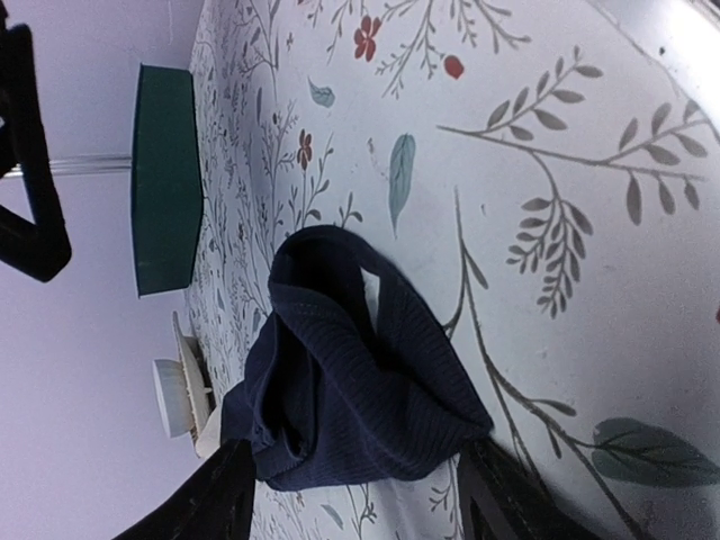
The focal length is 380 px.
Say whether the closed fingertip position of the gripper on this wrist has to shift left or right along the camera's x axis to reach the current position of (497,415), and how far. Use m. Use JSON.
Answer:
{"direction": "right", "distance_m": 0.035}

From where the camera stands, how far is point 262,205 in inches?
8.99

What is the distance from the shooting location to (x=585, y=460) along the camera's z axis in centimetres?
6.6

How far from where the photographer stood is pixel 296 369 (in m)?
0.169

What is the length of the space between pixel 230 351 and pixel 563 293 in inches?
12.72

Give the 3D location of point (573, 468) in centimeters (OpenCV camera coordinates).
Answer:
(4.9, 4.6, 6.8)

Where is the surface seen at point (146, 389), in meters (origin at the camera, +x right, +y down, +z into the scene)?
(-0.365, 0.218, 0.575)

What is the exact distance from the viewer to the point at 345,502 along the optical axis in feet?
0.540

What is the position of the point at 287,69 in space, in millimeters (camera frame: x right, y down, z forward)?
(-37, -106, 187)

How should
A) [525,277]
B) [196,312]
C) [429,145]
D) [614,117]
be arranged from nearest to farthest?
[614,117], [525,277], [429,145], [196,312]

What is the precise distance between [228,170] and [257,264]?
10.3 cm

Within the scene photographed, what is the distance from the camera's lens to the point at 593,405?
0.065m

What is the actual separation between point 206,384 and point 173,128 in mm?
359

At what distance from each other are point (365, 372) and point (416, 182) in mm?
58

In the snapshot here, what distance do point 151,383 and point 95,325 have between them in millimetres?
150

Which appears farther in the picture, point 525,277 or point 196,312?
point 196,312

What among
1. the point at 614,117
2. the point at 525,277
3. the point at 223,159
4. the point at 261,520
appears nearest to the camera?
the point at 614,117

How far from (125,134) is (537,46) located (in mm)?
868

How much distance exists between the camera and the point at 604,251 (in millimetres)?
63

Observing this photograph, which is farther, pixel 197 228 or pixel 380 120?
pixel 197 228

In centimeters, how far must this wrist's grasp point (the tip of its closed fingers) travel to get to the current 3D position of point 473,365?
3.9

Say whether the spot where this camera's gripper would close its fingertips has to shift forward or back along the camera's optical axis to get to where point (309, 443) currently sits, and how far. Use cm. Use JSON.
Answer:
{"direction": "forward", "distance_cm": 7.0}

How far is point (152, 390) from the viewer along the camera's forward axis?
1.900ft

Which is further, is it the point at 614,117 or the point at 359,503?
the point at 359,503

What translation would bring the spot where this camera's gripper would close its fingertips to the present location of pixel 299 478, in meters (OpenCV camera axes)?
(-0.031, 0.062, 0.088)

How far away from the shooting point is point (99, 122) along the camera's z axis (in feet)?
2.096

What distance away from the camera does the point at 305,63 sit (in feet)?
0.548
